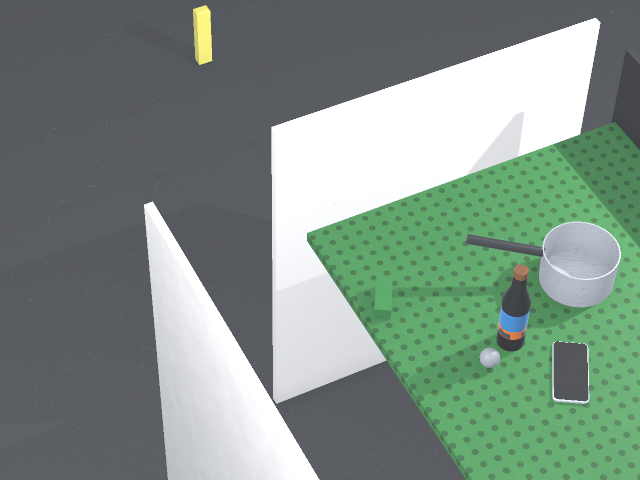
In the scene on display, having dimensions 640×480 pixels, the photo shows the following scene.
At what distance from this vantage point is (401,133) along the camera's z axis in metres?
4.005

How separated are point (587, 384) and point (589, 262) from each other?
34.7 cm

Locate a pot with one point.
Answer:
(570, 261)

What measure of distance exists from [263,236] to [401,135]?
1030mm

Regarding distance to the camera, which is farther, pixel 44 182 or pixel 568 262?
pixel 44 182

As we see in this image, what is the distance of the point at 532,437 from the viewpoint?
11.452ft

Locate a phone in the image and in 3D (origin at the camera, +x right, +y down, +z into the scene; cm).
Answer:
(570, 372), at (52.8, 27.9, 359.4)

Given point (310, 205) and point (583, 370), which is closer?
point (583, 370)

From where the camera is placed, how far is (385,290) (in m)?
3.707

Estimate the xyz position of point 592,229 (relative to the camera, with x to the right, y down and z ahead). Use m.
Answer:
(0.602, -0.023, 3.770)

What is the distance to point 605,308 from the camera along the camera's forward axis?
3724 mm

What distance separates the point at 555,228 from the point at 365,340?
0.925 meters

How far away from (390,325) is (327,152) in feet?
1.564

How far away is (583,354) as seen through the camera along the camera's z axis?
362.7 centimetres

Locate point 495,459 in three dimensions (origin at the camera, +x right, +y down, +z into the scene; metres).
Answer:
(0.355, 0.444, 3.453)

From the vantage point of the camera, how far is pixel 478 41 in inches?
217.86

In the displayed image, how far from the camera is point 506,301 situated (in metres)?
3.542

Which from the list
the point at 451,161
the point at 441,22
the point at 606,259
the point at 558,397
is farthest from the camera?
the point at 441,22

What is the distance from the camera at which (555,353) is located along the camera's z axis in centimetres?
362.8
